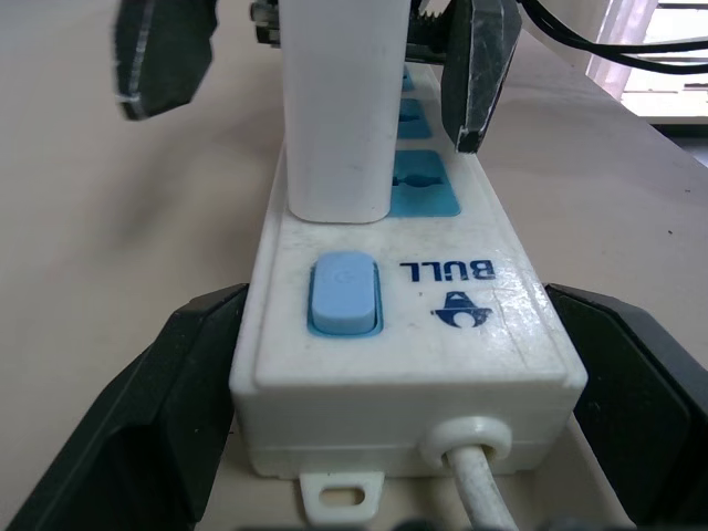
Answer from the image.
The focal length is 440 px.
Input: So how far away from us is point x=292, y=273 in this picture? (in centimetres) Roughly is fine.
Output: 9 cm
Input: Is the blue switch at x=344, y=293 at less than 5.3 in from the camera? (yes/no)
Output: yes
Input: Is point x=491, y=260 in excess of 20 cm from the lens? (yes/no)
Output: no
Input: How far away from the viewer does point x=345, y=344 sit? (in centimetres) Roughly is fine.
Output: 7 cm
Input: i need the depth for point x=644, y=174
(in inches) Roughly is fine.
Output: 7 in
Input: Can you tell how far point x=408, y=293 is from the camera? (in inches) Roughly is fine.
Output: 3 in
